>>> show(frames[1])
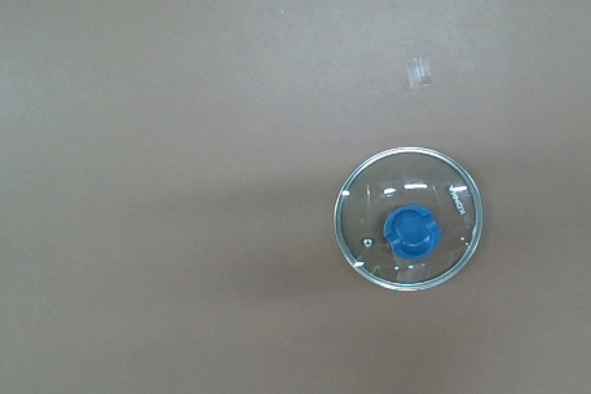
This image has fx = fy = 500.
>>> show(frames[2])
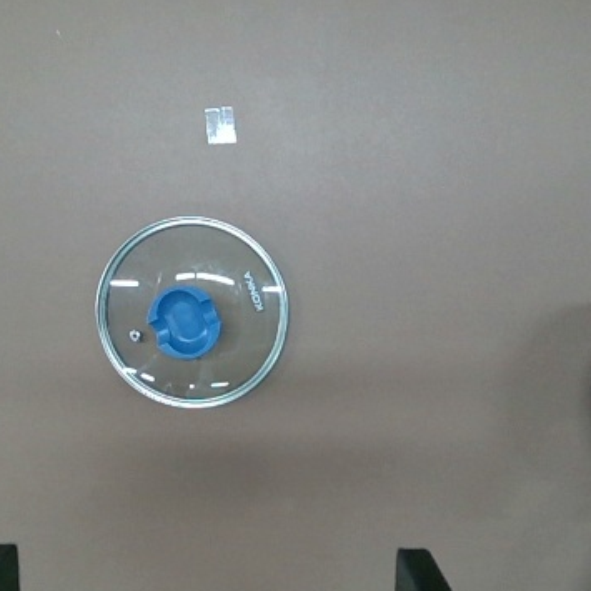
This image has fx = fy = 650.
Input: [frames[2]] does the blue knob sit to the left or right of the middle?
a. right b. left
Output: b
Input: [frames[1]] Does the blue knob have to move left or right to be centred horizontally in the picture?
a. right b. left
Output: b
